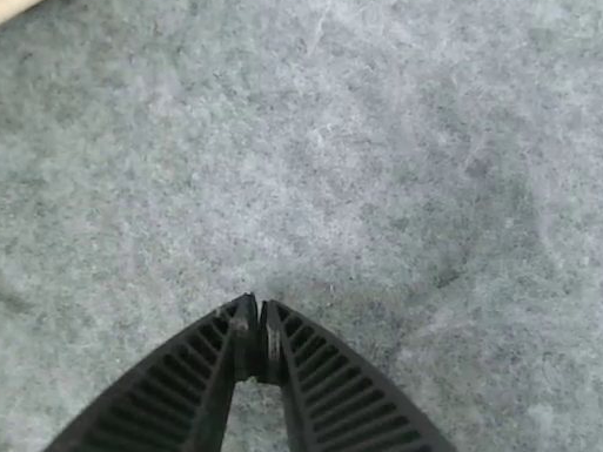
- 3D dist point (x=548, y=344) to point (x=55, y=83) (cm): 16.2
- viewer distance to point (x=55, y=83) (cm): 15.1
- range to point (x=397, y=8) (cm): 17.6
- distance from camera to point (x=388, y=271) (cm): 15.6
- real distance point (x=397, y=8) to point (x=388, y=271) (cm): 8.8
